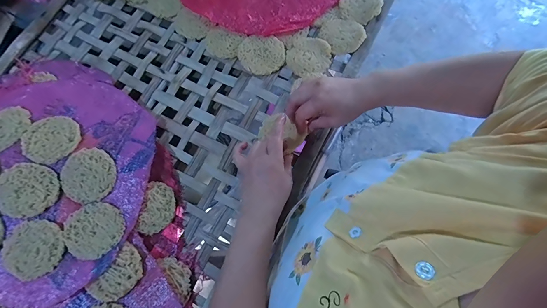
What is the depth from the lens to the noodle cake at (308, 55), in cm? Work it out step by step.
Edges: (285, 56), (331, 56)
True size parallel to the image plane ≈ 8.0 cm
Apparent size = 331 − 285 = 46 px
Focal length ≈ 280 px
Depth = focal length × true size ÷ apparent size = 280 × 8.0 ÷ 46 = 48.7 cm
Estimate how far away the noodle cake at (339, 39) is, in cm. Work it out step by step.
Edges: (317, 35), (366, 35)
True size parallel to the image plane ≈ 8.8 cm
Apparent size = 366 − 317 = 49 px
Depth = focal length × true size ÷ apparent size = 280 × 8.8 ÷ 49 = 50.3 cm
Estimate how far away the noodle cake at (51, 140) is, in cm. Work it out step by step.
Edges: (20, 138), (81, 138)
True size parallel to the image plane ≈ 9.5 cm
Apparent size = 81 − 20 = 61 px
Depth = focal length × true size ÷ apparent size = 280 × 9.5 ÷ 61 = 43.6 cm
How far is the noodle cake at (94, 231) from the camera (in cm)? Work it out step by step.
Edges: (63, 229), (125, 229)
True size parallel to the image plane ≈ 9.0 cm
Apparent size = 125 − 63 = 62 px
Depth = focal length × true size ÷ apparent size = 280 × 9.0 ÷ 62 = 40.6 cm
